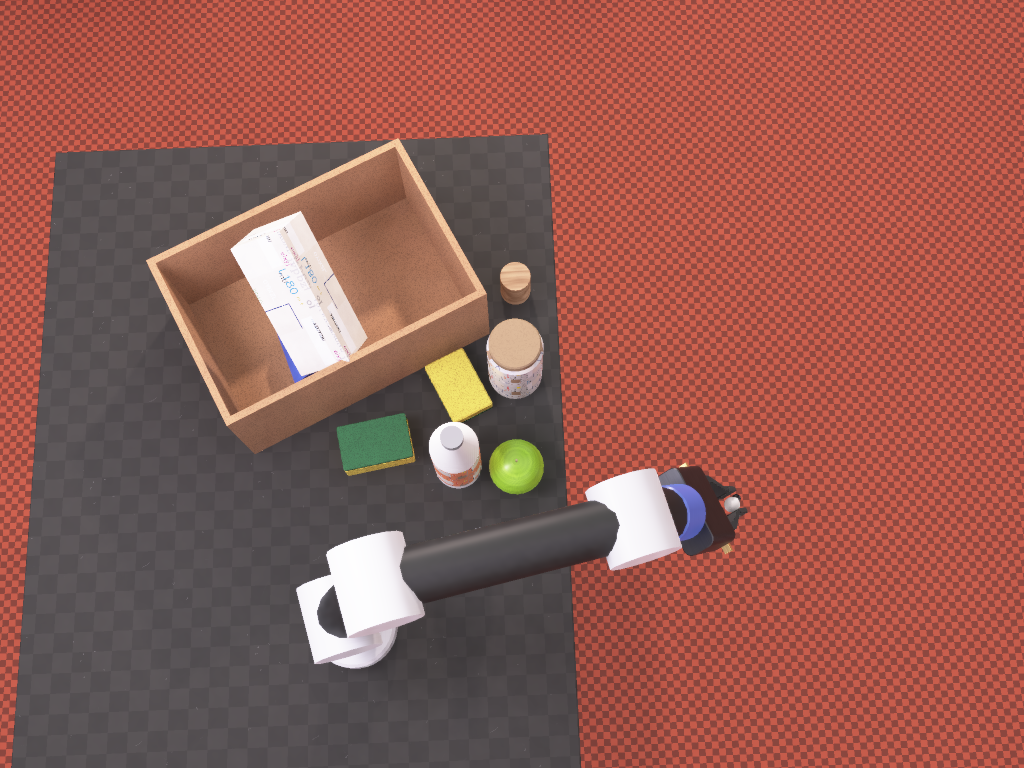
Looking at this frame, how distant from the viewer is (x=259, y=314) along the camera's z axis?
173.7 centimetres

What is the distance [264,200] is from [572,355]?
39.53 inches

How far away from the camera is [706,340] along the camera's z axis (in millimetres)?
2635

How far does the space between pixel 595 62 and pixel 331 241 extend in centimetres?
128.5

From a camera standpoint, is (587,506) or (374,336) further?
(374,336)

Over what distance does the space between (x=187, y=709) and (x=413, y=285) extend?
0.673 metres

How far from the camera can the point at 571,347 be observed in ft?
8.636

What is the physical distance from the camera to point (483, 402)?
167.6cm

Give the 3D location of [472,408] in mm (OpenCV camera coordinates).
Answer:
(-56, 35, 1674)

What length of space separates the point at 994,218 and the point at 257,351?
71.36 inches

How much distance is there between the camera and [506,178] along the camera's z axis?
179.8 cm

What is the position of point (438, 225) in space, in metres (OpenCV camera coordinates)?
(-0.100, -0.216, 1.606)

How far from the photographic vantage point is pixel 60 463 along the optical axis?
1.681 metres

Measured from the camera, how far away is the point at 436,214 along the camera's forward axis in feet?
5.243

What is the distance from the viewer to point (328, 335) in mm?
1530

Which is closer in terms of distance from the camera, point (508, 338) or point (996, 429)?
point (508, 338)

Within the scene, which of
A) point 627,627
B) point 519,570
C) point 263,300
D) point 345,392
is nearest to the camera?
point 519,570
